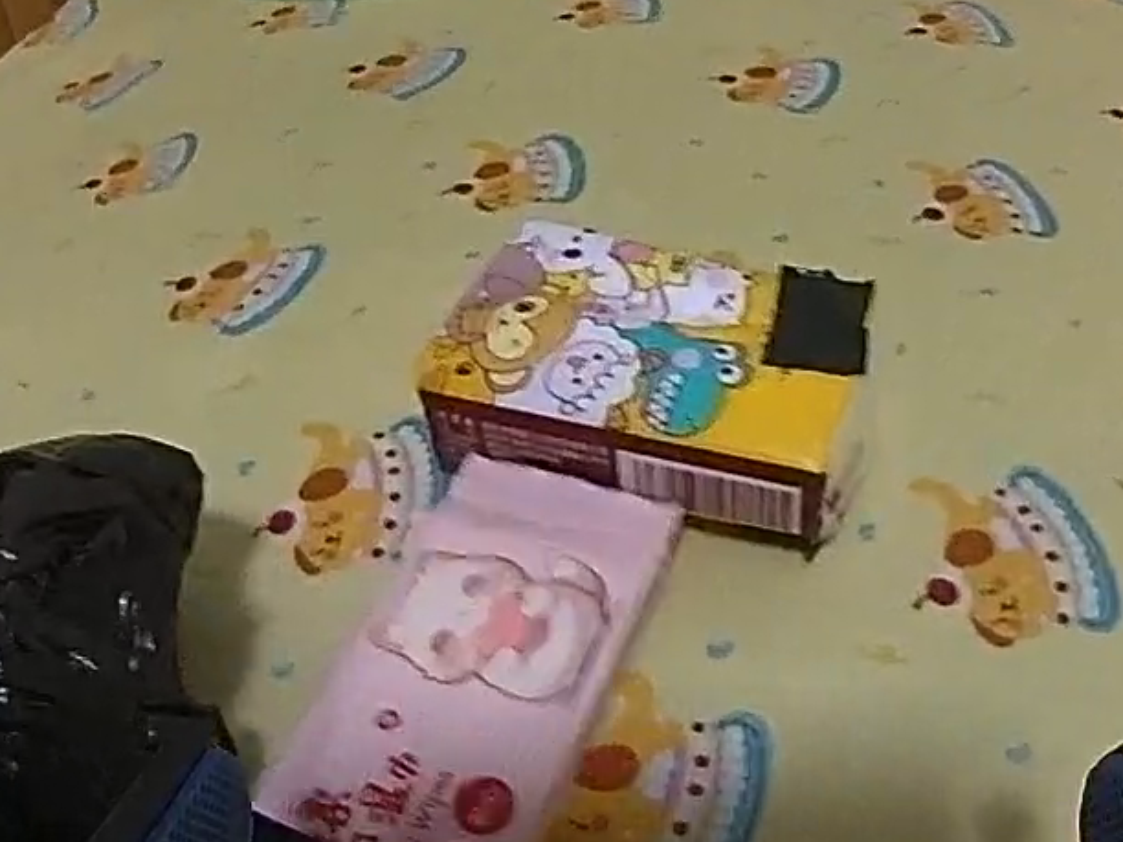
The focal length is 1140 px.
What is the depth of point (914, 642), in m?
0.177
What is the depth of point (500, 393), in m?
0.188
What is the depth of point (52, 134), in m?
0.325
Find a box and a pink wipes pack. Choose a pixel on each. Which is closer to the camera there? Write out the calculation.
Box: at (707, 384), depth ≈ 18.5 cm
Pink wipes pack: at (432, 756), depth ≈ 15.3 cm
Comparison: 15.3 < 18.5
Answer: pink wipes pack
